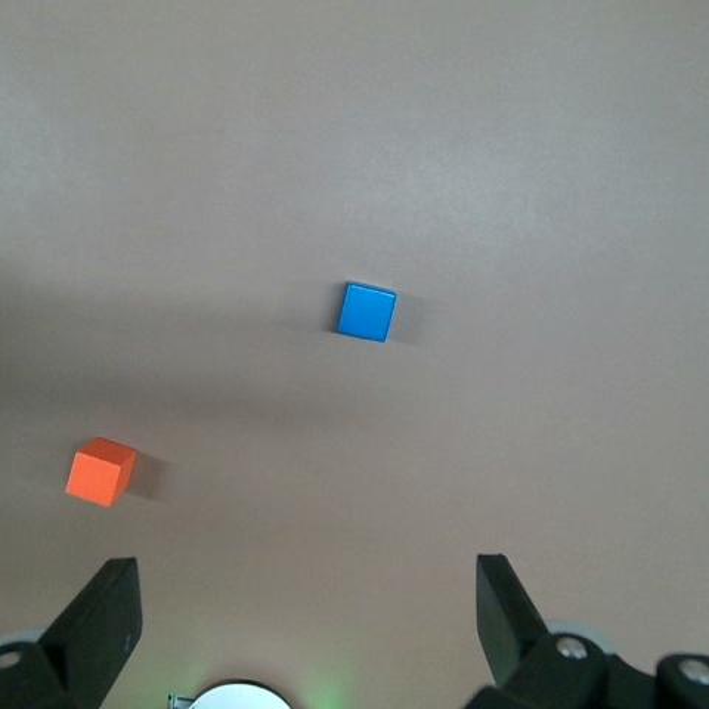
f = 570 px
Query: With a tolerance of 1 inch, is the gripper pointed at the blue block? Write 1 for yes and 0 for no.
Result: 0
Query: how far till the fingertips are even with the blue block
(Unit: inches) No need to be exact.
Result: 16 inches
